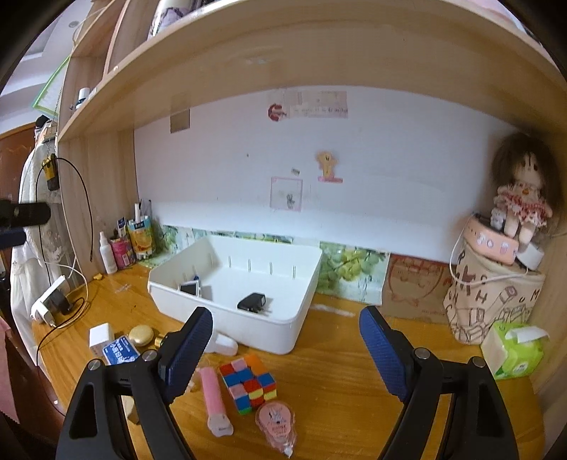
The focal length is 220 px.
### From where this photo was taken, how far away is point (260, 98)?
Approximately 39 centimeters.

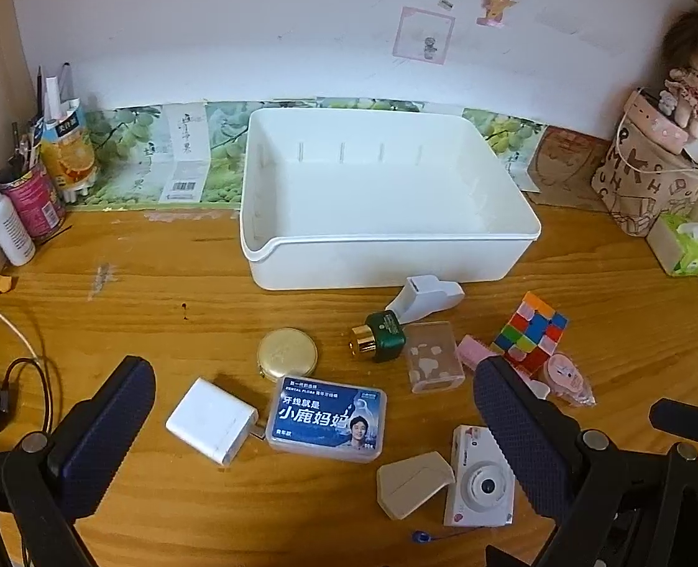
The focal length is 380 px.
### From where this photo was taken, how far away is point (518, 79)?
Approximately 39 centimeters.

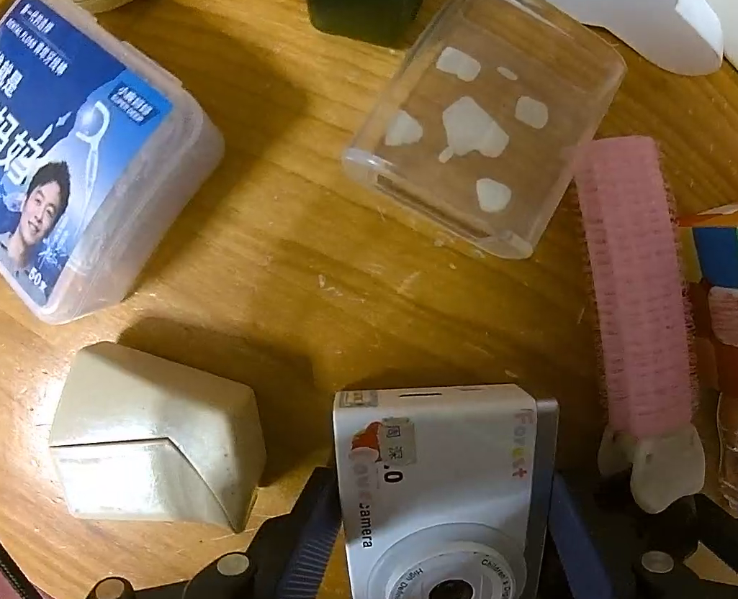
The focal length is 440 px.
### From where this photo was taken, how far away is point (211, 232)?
Approximately 11 centimeters.

